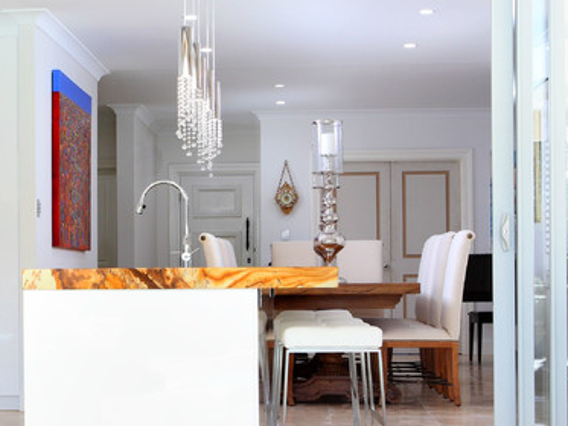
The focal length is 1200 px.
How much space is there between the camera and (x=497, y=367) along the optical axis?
357 centimetres

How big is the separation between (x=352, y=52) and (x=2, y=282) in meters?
3.24

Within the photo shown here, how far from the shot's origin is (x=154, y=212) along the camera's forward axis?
1274cm

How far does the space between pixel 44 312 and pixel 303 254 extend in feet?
16.9

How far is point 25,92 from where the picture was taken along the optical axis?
7195 mm

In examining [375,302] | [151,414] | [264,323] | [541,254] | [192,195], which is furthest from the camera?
[192,195]

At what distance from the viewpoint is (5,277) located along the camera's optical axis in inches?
281

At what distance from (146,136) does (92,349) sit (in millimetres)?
8173

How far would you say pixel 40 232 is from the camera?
7324mm

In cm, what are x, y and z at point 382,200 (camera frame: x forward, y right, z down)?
(1224, 96, -12)

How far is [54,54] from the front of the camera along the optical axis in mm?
7718

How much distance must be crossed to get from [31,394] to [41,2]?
3.35m

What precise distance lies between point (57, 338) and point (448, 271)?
3390 millimetres

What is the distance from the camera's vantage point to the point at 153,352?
14.0 ft

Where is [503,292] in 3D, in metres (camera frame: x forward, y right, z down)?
(3.55, 0.61, 0.23)

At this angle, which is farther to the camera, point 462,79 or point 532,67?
point 462,79

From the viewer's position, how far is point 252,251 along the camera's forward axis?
13281 mm

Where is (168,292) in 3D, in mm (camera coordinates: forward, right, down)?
(4286, -412, 284)

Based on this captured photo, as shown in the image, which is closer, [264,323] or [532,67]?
[532,67]

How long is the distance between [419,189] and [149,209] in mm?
2810

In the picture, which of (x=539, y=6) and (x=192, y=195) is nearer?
(x=539, y=6)

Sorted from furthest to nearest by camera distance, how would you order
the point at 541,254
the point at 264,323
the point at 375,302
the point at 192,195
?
the point at 192,195 → the point at 375,302 → the point at 264,323 → the point at 541,254

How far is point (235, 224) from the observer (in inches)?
532
